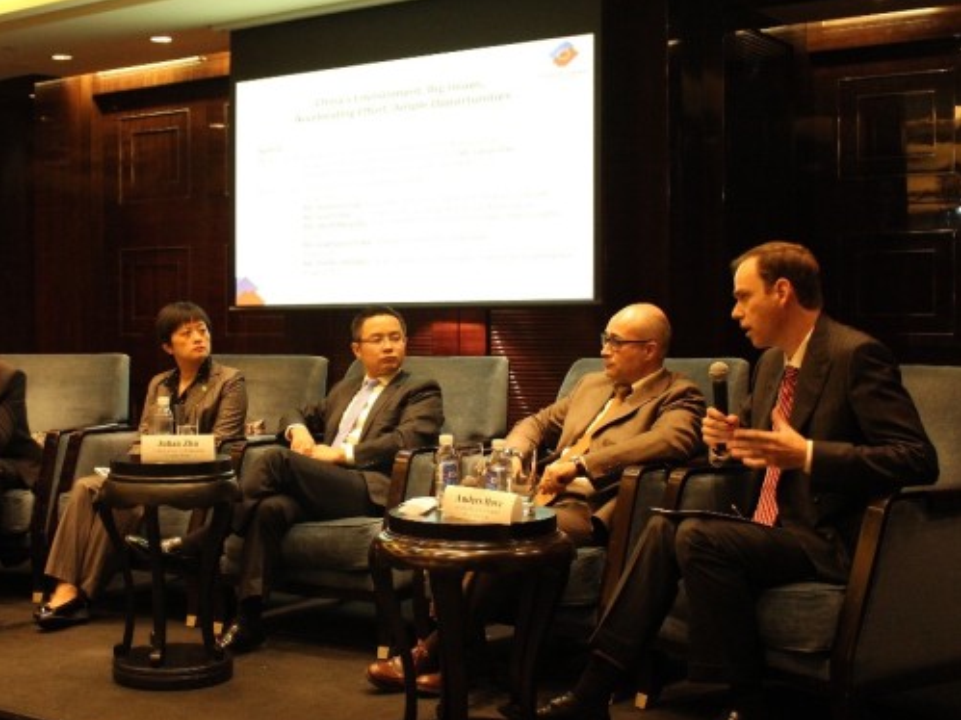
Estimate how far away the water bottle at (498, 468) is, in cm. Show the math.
Edge pixels: (502, 439), (498, 491)
Physical size ~ 11.5 cm
Size in the image = sqrt((502 - 498)**2 + (491 - 439)**2) = 52 px
Focal length ~ 1360 px
Depth = focal length * physical size / size in the image = 1360 * 11.5 / 52 = 300.8 cm
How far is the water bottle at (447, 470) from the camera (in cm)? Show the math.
Edge pixels: (441, 434), (441, 499)
Physical size ~ 14.5 cm
Size in the image = 499 - 434 = 65 px
Depth = focal length * physical size / size in the image = 1360 * 14.5 / 65 = 303.4 cm
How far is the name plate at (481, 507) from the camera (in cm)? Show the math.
Edge pixels: (439, 502), (523, 510)
Physical size ~ 17.7 cm
Size in the image = sqrt((523 - 439)**2 + (510 - 502)**2) = 84 px
Depth = focal length * physical size / size in the image = 1360 * 17.7 / 84 = 286.6 cm
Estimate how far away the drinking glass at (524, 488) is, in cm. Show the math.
Edge pixels: (519, 451), (520, 519)
Physical size ~ 15.0 cm
Size in the image = sqrt((520 - 519)**2 + (519 - 451)**2) = 68 px
Depth = focal length * physical size / size in the image = 1360 * 15.0 / 68 = 300.0 cm
